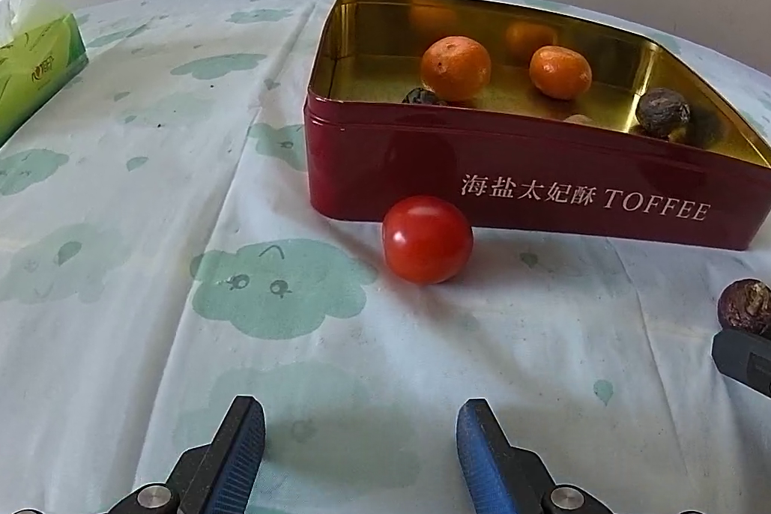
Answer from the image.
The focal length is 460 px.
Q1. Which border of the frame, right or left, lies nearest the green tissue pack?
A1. left

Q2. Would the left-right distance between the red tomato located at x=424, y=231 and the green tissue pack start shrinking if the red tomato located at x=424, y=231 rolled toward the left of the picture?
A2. yes

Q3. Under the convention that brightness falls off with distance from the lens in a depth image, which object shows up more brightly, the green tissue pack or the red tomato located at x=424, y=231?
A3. the red tomato

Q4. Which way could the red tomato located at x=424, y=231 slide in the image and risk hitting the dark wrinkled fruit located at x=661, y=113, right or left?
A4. right

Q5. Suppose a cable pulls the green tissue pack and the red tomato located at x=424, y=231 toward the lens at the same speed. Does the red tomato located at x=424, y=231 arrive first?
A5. yes

